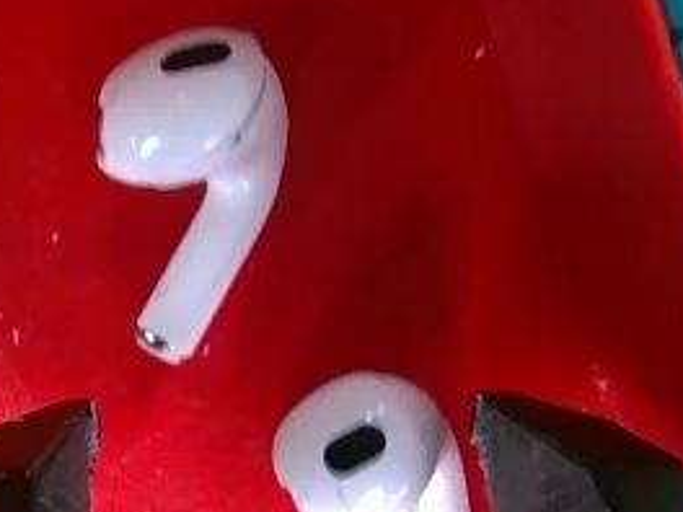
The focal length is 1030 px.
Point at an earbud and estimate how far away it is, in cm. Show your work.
Position in the image: (195, 102)
Edges: (192, 32), (192, 352)
Apparent size = 352 - 32 = 320 px
Actual size ≈ 3.3 cm
Distance from the camera = focal length · actual size / apparent size = 1030 · 3.3 / 320 = 10.6 cm
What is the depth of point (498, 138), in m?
0.11
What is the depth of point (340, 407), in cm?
10.4
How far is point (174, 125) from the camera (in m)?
0.10
